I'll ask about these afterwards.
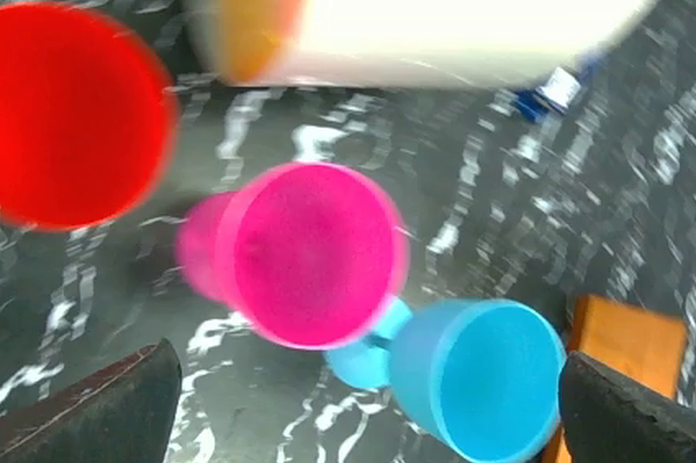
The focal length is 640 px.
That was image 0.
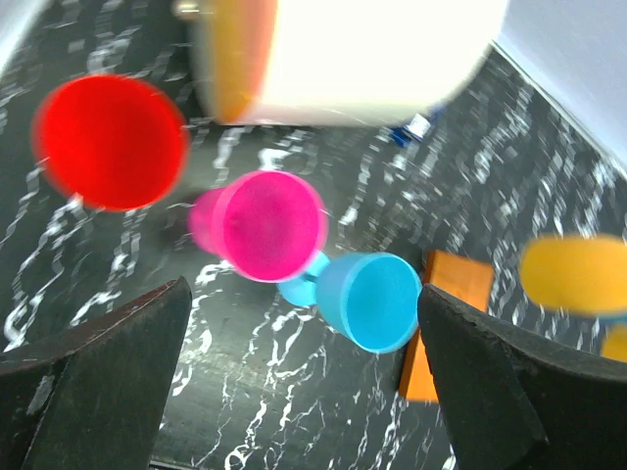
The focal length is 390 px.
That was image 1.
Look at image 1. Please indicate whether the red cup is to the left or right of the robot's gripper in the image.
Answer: left
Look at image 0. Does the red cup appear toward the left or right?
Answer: left
